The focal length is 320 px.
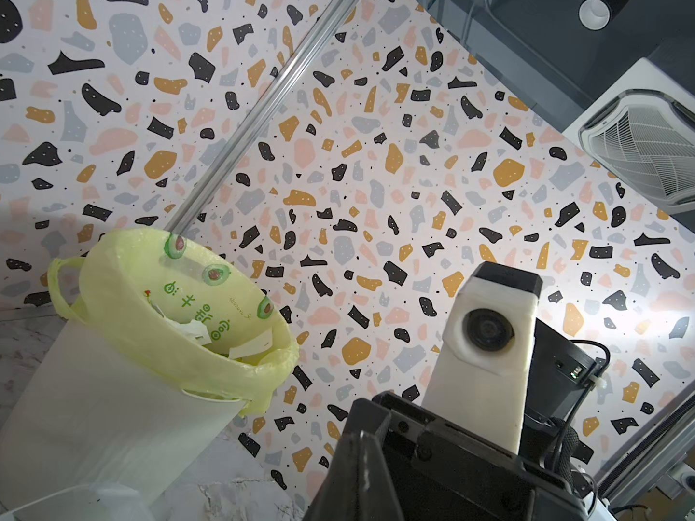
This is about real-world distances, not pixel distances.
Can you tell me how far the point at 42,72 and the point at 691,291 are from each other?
3.569ft

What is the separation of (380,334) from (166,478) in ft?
1.408

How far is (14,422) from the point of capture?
0.397m

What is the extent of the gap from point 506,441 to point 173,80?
0.650 metres

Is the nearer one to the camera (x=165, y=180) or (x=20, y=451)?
(x=20, y=451)

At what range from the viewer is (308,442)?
71.3 cm

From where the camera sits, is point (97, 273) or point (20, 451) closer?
point (97, 273)

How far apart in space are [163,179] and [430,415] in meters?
0.692

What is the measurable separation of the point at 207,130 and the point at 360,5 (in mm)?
427

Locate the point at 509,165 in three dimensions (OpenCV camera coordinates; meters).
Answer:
(0.347, -0.188, 0.683)

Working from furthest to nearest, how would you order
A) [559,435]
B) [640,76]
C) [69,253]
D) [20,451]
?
[640,76] > [69,253] > [20,451] > [559,435]

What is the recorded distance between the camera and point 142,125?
56.5 centimetres

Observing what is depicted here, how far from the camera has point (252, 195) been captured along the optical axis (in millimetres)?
758

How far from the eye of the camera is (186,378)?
34.2 centimetres

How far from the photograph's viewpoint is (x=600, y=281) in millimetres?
636

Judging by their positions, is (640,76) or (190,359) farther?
(640,76)

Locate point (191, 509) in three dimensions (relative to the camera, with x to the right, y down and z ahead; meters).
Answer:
(-0.246, 0.369, 0.517)

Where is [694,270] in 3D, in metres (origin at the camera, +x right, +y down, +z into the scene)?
(0.671, 0.019, 0.598)

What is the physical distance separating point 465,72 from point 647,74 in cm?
163.8

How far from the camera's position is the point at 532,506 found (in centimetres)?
12.7

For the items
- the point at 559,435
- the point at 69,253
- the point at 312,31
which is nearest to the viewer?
the point at 559,435

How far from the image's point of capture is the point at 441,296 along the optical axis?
689 mm

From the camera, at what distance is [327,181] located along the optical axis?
0.735 meters
